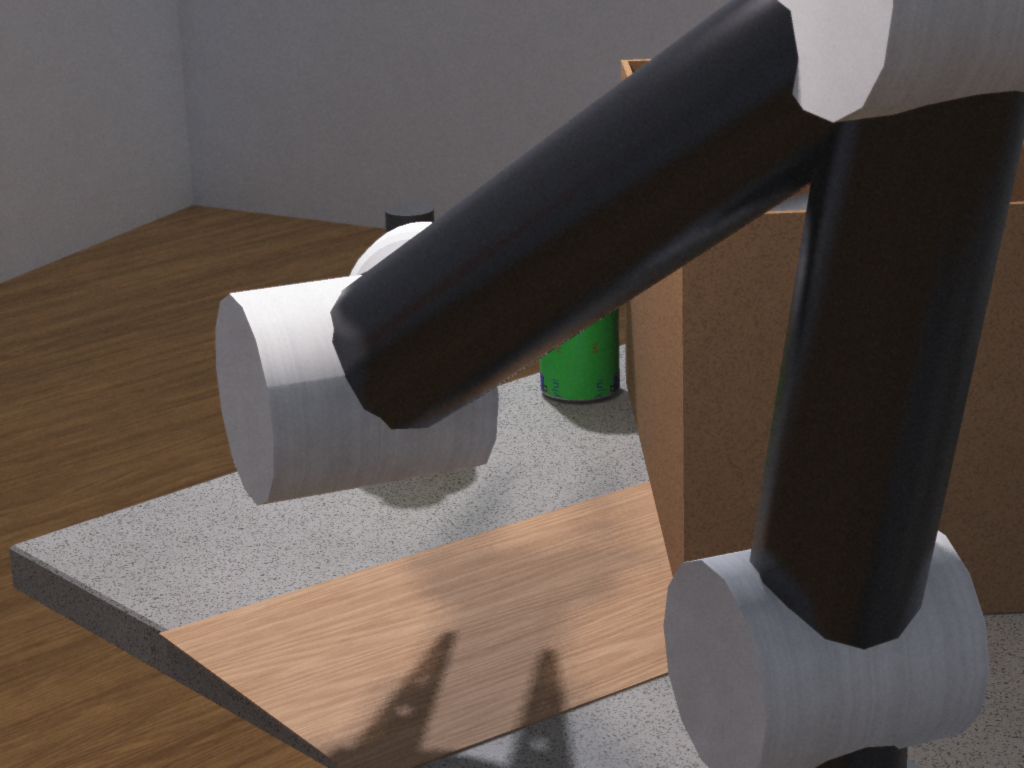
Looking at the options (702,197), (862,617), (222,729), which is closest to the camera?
(702,197)

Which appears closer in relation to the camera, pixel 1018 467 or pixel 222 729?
pixel 1018 467

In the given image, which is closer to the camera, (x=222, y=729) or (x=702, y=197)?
(x=702, y=197)

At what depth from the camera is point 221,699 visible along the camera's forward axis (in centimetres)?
118.3

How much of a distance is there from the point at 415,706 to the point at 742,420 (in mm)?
217

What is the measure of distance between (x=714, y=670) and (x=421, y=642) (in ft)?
1.00

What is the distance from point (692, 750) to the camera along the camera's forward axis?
1.07 m

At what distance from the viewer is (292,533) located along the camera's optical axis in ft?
4.36

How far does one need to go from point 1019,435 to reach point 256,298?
0.42 meters

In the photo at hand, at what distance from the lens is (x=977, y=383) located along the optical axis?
1.15m

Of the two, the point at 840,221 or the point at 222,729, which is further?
the point at 222,729

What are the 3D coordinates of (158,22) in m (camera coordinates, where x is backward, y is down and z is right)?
(-5.116, -0.806, -0.788)

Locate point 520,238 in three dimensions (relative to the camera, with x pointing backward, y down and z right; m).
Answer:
(-0.865, -0.055, 0.003)

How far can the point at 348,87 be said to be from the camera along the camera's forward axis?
500.9cm

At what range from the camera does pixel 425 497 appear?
137.3 centimetres

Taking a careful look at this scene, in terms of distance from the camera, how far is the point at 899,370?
810 millimetres

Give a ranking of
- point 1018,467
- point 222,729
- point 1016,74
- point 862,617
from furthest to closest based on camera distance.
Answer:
1. point 222,729
2. point 1018,467
3. point 862,617
4. point 1016,74

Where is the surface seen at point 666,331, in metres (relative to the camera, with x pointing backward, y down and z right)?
(-1.228, -0.028, 0.083)

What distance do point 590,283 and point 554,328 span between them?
0.112ft

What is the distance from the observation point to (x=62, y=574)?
128.5 centimetres

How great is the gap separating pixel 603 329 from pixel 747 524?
1.141ft

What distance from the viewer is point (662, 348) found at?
1.26 meters

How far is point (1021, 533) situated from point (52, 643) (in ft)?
7.13
